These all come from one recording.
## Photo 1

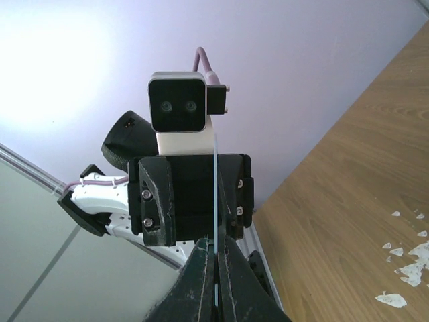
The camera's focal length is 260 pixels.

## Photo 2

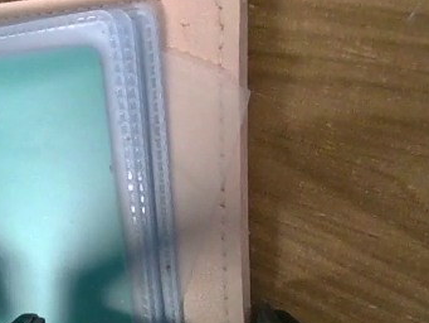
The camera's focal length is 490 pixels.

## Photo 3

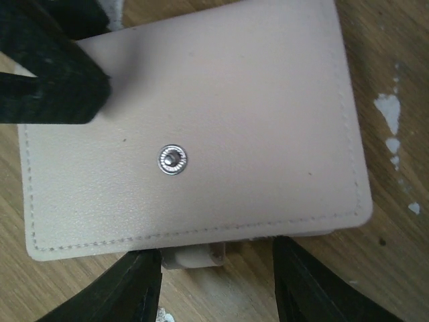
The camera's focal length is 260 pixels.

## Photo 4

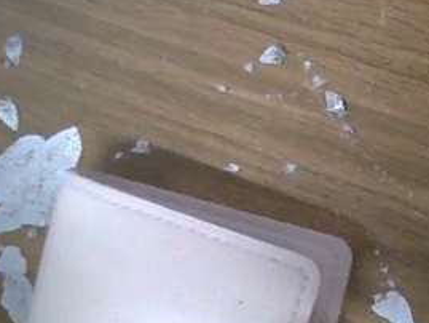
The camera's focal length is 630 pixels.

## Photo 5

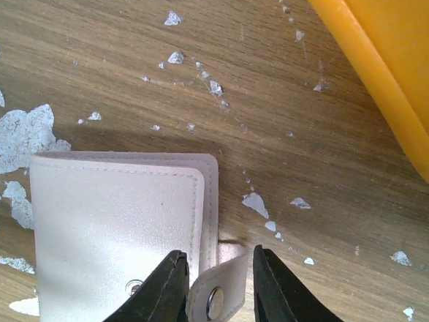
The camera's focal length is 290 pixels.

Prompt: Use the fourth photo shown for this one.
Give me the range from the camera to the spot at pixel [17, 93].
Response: 7.6 inches

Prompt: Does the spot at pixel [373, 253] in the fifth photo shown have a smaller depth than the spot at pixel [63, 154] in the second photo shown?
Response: no

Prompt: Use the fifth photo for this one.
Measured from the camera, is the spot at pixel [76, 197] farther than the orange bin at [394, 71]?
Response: yes

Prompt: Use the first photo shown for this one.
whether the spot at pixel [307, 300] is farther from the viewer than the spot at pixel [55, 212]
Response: no

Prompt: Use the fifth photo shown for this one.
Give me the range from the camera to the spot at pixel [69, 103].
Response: 5.0 inches

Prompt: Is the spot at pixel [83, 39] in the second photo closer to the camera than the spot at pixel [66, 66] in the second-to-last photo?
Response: yes

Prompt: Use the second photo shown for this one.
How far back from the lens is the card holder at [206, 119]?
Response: 3.4 inches

